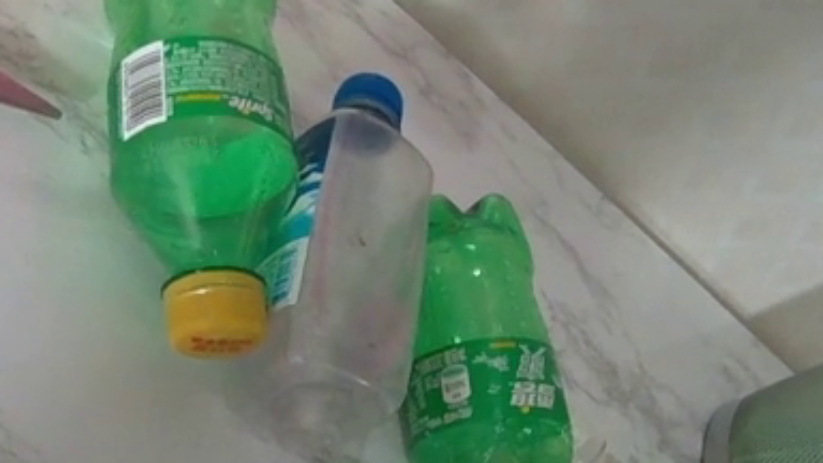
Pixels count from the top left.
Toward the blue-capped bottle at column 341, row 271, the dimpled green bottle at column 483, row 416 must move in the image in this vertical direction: up.
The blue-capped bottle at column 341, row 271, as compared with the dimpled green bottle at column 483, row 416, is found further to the left in the image.
